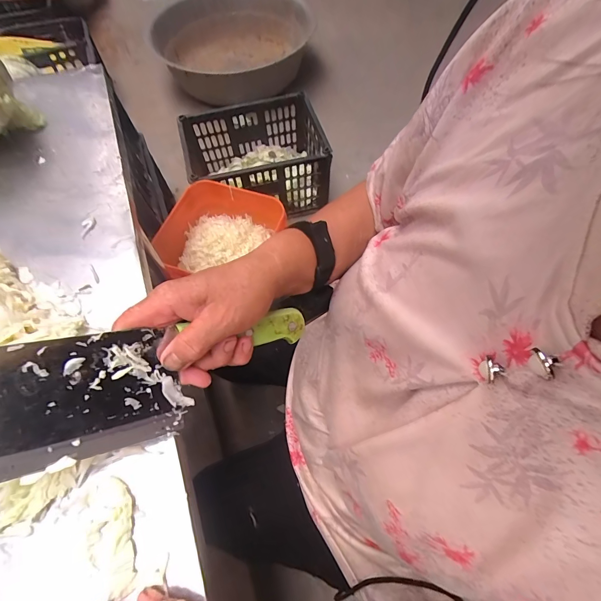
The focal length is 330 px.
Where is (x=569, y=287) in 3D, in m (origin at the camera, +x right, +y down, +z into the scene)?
(0.117, -0.006, 0.145)

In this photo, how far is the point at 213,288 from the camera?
241mm

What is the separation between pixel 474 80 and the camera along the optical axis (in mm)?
217

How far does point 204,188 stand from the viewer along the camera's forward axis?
3.164 feet

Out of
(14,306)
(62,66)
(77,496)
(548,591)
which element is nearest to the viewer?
(548,591)

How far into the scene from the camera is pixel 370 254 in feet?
1.029

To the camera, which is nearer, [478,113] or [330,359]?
[478,113]

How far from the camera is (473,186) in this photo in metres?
0.209

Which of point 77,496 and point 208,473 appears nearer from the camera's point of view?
point 77,496

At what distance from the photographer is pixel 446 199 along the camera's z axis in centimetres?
22.4

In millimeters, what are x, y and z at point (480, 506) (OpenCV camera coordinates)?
(105, 121, 196)

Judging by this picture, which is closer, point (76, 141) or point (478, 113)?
point (478, 113)

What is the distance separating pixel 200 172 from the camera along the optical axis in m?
1.365

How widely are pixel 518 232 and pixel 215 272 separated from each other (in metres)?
0.192

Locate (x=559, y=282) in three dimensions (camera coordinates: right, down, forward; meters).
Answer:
(0.115, -0.008, 0.149)

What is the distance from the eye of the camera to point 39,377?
212 millimetres

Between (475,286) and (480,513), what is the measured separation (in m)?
0.134

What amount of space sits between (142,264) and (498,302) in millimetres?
342

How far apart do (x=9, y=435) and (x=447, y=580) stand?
0.308 meters

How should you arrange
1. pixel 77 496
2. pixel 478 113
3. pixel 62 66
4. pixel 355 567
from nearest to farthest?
1. pixel 478 113
2. pixel 77 496
3. pixel 355 567
4. pixel 62 66

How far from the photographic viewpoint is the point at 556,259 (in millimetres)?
152

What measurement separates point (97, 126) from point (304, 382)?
0.420 meters

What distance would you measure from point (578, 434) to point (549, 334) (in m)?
0.044
